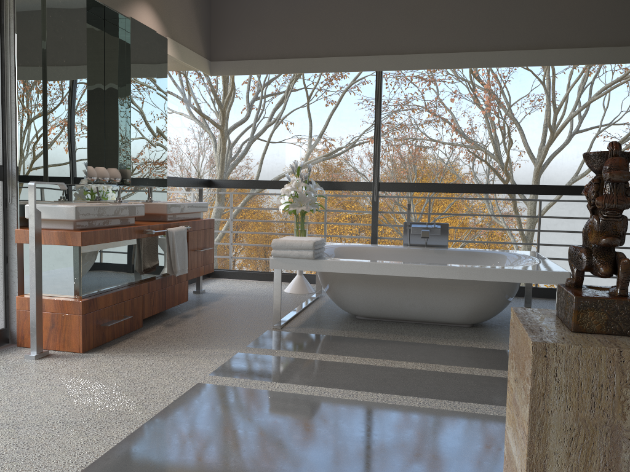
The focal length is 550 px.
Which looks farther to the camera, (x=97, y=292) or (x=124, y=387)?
(x=97, y=292)

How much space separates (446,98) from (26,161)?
17.7ft

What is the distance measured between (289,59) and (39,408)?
4.22 meters

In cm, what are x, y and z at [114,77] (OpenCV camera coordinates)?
(-160, -122, 436)

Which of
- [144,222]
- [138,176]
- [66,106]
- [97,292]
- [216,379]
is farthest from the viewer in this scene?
[138,176]

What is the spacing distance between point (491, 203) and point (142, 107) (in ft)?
55.1

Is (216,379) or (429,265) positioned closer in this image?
(216,379)

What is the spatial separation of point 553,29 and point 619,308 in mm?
4743

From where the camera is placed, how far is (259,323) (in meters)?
3.98

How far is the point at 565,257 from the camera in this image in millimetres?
6748

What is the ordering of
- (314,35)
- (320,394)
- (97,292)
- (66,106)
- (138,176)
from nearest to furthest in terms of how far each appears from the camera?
(320,394) → (97,292) → (66,106) → (138,176) → (314,35)

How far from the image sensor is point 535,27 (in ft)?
16.6

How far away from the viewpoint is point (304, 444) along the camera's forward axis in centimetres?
208

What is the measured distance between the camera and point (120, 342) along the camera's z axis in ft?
11.2

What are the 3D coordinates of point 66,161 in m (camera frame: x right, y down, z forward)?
(-1.65, -0.46, 3.63)

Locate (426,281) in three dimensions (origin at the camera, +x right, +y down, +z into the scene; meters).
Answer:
(0.78, 0.36, 3.79)

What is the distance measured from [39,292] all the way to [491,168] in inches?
606

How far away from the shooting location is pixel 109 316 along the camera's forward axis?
3.40 m

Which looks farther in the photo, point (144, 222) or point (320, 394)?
point (144, 222)

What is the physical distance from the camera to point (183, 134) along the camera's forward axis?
730cm

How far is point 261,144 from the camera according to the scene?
7987 millimetres

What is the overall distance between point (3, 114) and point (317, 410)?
2.50 metres

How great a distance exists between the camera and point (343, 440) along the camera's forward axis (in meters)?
2.12
